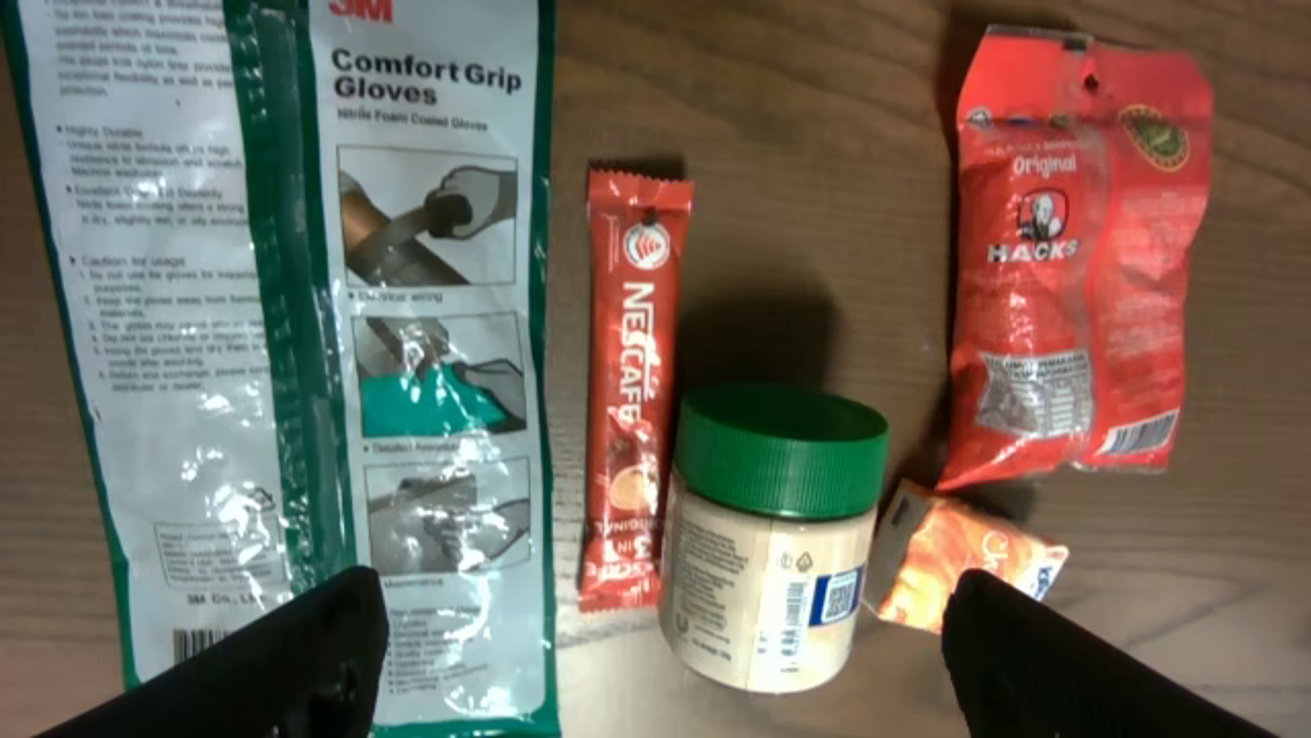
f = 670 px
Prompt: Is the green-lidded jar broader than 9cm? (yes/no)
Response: no

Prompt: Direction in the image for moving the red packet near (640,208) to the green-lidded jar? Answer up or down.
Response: down

